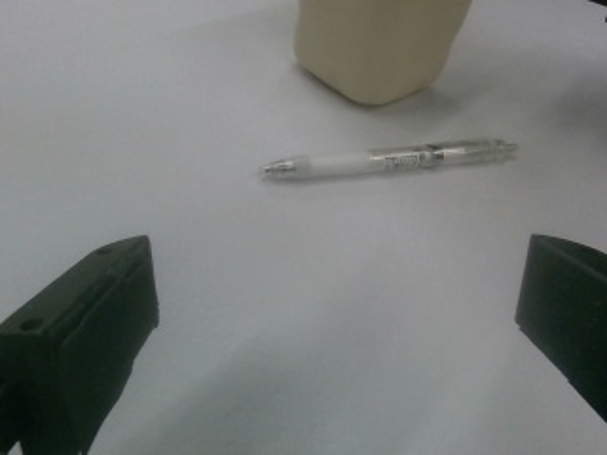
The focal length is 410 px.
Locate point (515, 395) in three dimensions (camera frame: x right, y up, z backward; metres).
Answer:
(0.073, -0.058, -0.143)

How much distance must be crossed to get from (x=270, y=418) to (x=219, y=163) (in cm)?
12.2

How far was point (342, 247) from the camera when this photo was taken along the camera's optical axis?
0.177 m

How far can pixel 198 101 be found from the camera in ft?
0.771

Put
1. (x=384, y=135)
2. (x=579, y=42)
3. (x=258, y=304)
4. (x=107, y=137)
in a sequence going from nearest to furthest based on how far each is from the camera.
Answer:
1. (x=258, y=304)
2. (x=107, y=137)
3. (x=384, y=135)
4. (x=579, y=42)

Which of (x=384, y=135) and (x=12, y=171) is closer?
(x=12, y=171)

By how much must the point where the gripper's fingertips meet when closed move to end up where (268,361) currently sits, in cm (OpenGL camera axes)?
(-1.9, -3.8, -2.5)

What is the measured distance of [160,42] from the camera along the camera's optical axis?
0.276 metres

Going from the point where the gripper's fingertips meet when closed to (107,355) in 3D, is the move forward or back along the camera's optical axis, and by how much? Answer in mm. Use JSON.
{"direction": "back", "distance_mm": 44}

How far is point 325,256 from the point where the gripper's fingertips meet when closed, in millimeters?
59

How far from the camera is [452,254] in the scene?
183mm

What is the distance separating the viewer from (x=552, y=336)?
8.3 centimetres

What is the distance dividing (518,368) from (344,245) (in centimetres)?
8.0

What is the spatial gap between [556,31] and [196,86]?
0.362 metres

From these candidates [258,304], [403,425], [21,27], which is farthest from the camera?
[21,27]

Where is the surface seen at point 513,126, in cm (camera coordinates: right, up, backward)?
(13.6, 6.6, -26.8)

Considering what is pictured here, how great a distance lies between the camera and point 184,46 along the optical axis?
10.89 inches

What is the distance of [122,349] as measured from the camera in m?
0.074

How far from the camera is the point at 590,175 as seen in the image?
242 mm

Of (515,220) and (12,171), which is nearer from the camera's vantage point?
(12,171)

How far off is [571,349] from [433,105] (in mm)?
221

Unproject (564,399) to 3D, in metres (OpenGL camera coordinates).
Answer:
(0.092, -0.060, -0.145)

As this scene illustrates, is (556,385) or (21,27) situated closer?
(556,385)

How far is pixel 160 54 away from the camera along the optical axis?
0.266m

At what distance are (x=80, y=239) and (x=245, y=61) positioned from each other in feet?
0.556

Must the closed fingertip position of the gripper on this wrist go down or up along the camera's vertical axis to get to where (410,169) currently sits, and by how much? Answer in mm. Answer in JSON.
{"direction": "up", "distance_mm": 38}

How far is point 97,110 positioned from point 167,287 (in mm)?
122
